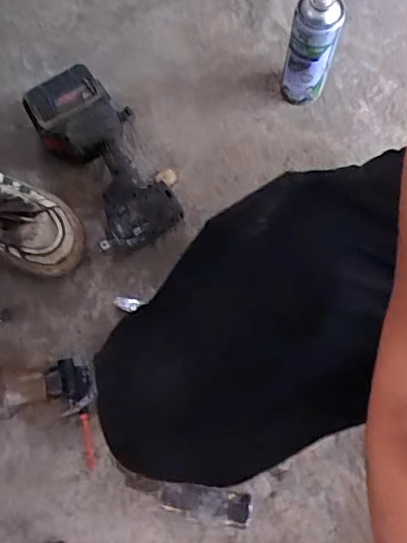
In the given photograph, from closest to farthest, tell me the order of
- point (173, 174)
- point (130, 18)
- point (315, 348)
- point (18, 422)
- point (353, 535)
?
point (315, 348)
point (353, 535)
point (18, 422)
point (173, 174)
point (130, 18)

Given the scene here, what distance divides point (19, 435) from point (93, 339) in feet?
0.530

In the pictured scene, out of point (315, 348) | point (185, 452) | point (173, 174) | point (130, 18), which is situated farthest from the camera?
point (130, 18)

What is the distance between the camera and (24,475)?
2.168ft

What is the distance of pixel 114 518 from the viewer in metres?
0.644

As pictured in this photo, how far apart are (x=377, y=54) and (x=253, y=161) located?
0.292 m

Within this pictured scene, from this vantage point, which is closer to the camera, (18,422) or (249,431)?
(249,431)

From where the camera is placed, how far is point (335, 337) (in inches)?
14.20

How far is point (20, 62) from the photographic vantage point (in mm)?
845

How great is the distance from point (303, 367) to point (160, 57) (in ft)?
2.181

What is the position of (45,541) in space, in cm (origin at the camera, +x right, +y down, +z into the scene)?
(-20.3, 34.6, 63.7)

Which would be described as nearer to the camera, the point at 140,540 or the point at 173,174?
the point at 140,540

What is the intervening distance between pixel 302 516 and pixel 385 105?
62.1 cm

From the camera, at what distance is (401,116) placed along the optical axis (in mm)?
789

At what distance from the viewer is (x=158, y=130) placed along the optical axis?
82.2 centimetres

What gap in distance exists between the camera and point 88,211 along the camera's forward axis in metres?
0.773

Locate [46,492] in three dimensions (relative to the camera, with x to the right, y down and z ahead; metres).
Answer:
(-0.207, 0.291, 0.654)

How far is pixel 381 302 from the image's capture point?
352 millimetres

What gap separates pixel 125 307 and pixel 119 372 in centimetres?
30.1

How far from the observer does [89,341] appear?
27.94 inches

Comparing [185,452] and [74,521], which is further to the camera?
[74,521]

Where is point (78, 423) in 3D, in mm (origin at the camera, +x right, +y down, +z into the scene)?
(-168, 205, 672)

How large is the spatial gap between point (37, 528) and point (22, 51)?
747 millimetres
